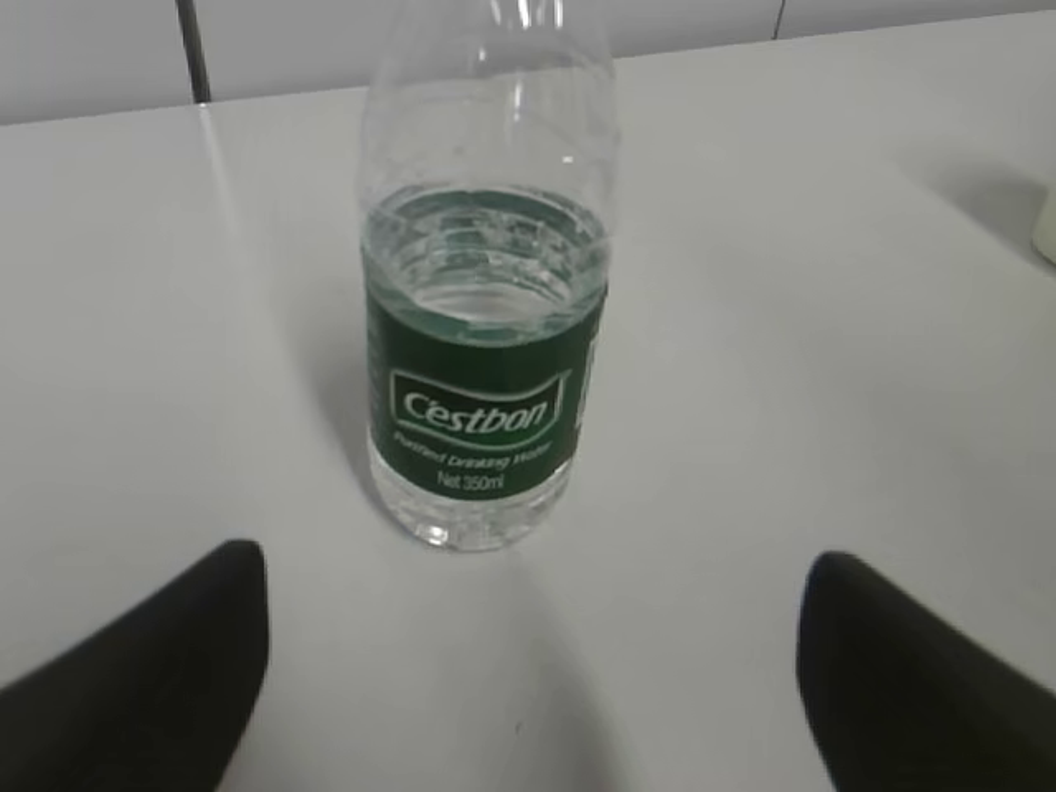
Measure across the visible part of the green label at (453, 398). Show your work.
True size ≈ 5.2 cm
Edge pixels: (371, 397), (582, 401)
Size in pixels = √((582 - 371)² + (401 - 397)²) = 211 px
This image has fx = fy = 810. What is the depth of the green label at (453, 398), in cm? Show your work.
Distance from the camera = focal length · true size / size in pixels = 810 · 5.2 / 211 = 20.0 cm
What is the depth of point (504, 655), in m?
0.20
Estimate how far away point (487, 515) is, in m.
0.21
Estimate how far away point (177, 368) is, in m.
0.28
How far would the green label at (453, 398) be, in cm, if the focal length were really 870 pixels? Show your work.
Distance from the camera = focal length · true size / size in pixels = 870 · 5.2 / 211 = 21.4 cm
